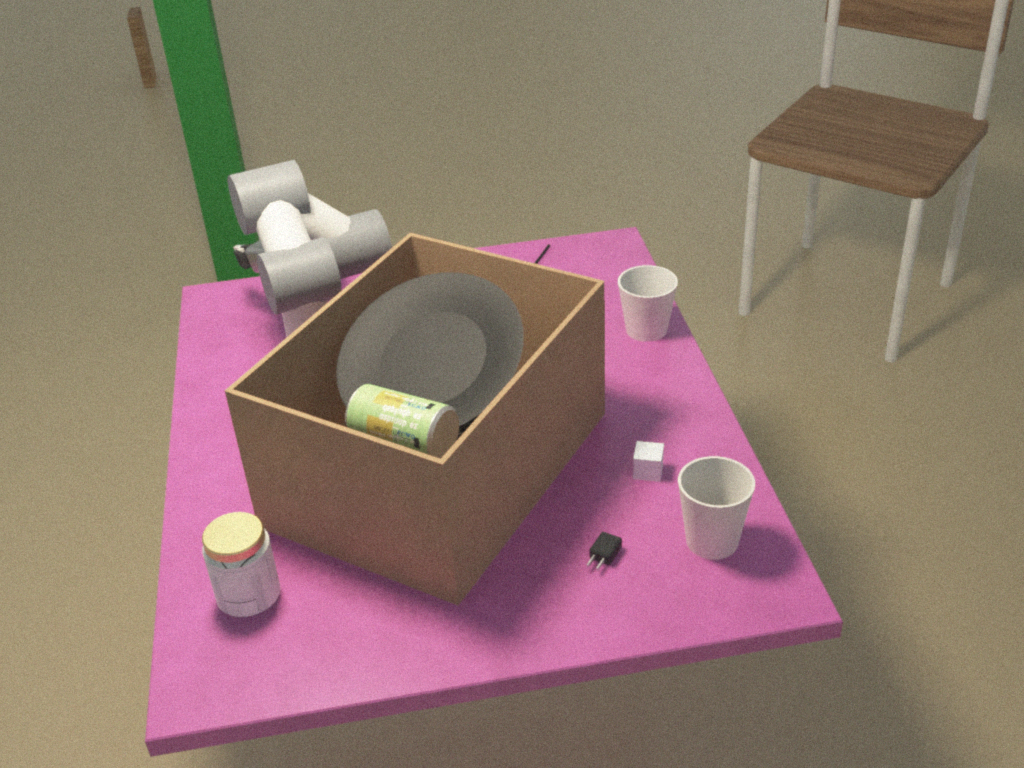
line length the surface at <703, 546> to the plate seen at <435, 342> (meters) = 0.42
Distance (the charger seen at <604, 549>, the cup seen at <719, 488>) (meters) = 0.16
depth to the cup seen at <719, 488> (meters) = 1.47
